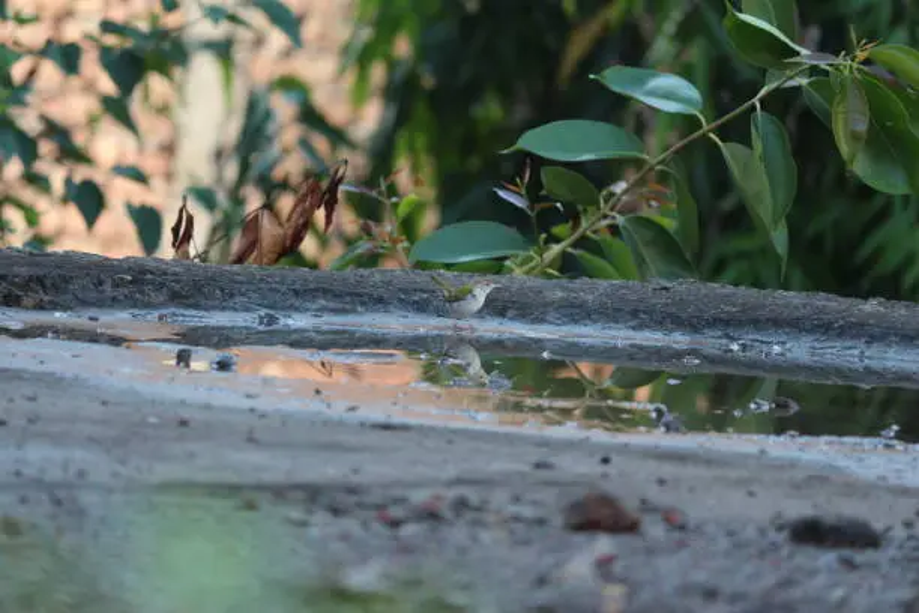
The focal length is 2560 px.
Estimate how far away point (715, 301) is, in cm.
367.5
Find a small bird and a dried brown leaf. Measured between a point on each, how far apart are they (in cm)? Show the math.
Small bird: pixel (464, 296), depth ≈ 360.4 cm
Dried brown leaf: pixel (302, 214), depth ≈ 420.1 cm
Gap in the image plane ≈ 29.9 cm
Depth gap = 420.1 - 360.4 = 59.7 cm
Straight-line distance = sqrt(gap in the image plane^2 + depth gap^2) = sqrt(29.9^2 + 59.7^2) = 66.8 cm
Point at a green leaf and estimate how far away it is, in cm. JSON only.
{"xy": [580, 141], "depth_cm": 401.8}
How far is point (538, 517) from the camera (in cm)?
256.1
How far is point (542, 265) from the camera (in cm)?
423.1
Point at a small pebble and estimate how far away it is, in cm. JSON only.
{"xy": [834, 532], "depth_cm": 254.8}
